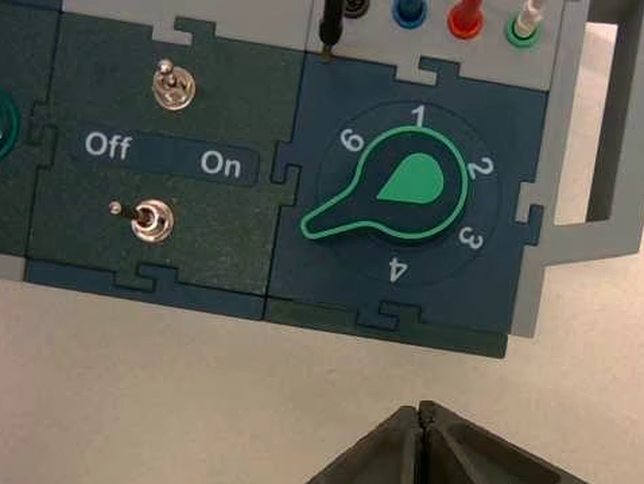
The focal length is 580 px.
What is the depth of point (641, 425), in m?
0.321
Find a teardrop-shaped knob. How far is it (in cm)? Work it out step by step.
Location: (390, 190)
Endpoints: (383, 233), (385, 132)
Span in the image = sqrt((385 - 383)^2 + (233 - 132)^2) = 101 px
Actual span ≈ 3.7 cm
Depth = focal length * actual span / span in the image = 580 * 3.7 / 101 = 21.2 cm
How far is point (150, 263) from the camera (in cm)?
23.1
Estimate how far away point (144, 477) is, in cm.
32.2
